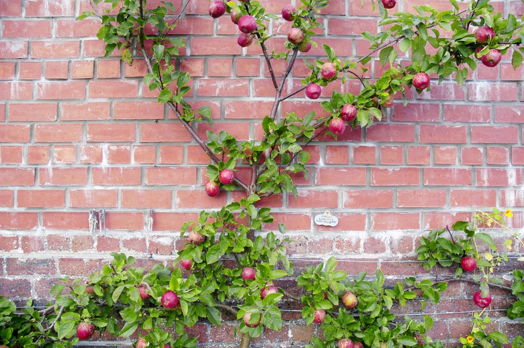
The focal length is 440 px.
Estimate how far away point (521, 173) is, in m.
1.980
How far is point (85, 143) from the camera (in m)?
1.933
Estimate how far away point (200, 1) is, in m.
1.921
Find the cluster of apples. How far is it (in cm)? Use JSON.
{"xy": [483, 40], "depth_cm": 170.7}
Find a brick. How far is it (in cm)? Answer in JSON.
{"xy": [171, 176], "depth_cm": 192.0}
